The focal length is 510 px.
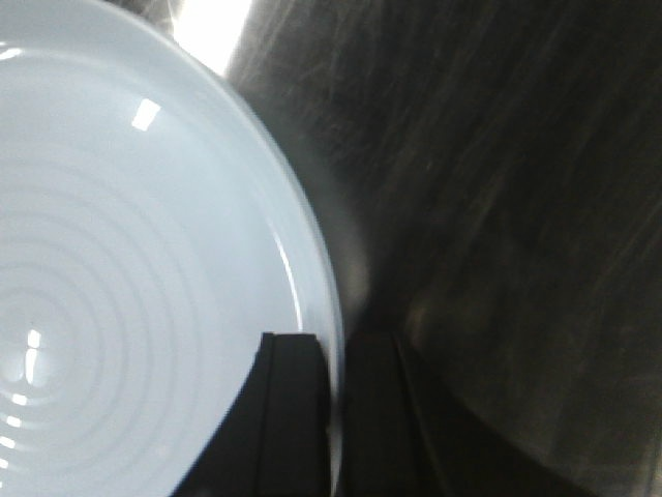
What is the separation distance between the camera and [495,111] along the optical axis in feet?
0.378

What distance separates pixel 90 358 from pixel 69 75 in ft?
0.243

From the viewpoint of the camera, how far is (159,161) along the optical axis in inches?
5.09

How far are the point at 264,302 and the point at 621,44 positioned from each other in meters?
0.099

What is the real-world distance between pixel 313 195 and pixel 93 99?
0.199ft

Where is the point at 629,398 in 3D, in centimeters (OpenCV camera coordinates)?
(7.4, 4.1, 12.7)

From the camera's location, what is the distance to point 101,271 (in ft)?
0.443

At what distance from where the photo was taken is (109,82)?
0.422 feet

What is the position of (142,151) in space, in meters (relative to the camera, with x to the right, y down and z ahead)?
(-0.047, -0.020, 0.130)

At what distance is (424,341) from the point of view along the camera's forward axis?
0.129m

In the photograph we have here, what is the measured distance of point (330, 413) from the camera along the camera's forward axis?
0.104 metres

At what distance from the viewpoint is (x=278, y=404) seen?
0.286 feet

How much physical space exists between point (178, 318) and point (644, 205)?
11.6cm

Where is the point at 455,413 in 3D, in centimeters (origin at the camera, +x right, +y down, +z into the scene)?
(2.0, 2.9, 8.1)

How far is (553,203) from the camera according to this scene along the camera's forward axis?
11.4 centimetres

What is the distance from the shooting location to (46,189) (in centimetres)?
13.3

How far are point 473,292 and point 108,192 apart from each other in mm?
94

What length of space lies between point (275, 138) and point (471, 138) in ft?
0.170
